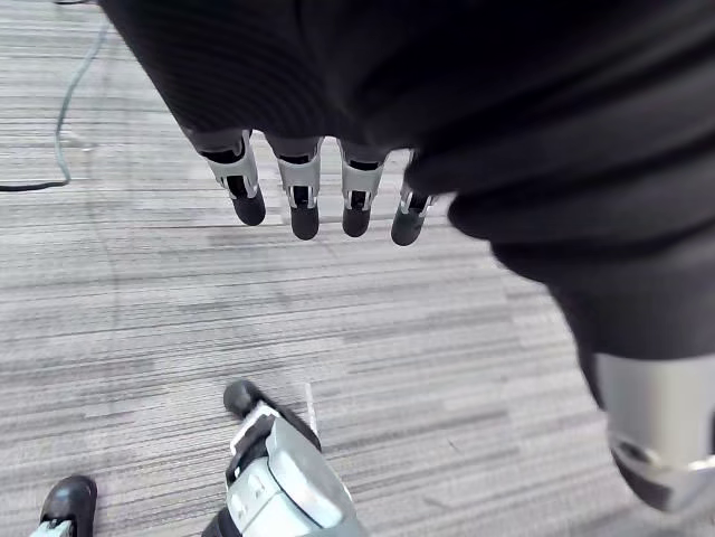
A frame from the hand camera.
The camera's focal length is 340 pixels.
the spot at (225, 144) camera distance (millimeters)	96
shallower of the spot at (301, 355) and the spot at (508, 214)	spot at (508, 214)
depth excess of the spot at (200, 489) over the spot at (434, 187) (millimeters)	452
distance between the spot at (508, 214) and the spot at (225, 144) (millimeters)	80
3D dist the spot at (134, 229) to the spot at (200, 489) (millimeters)	445
real distance the spot at (434, 187) to the spot at (301, 355) (millimeters)	578
